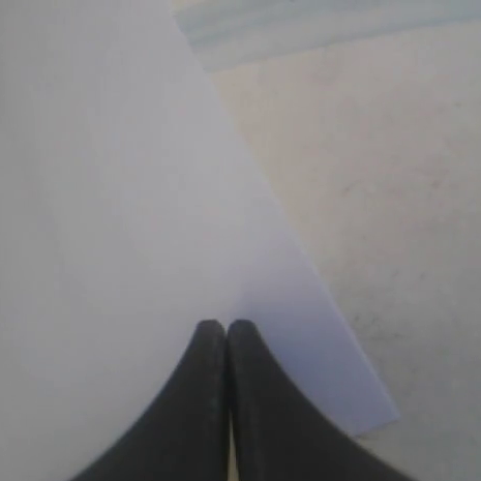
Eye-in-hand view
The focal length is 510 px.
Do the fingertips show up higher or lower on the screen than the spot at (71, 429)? higher
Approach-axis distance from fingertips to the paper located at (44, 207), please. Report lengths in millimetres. 50
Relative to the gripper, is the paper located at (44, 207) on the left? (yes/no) yes
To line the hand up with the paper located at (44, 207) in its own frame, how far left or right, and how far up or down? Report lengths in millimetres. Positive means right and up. -54, 24
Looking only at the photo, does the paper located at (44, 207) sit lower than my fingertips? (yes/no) no
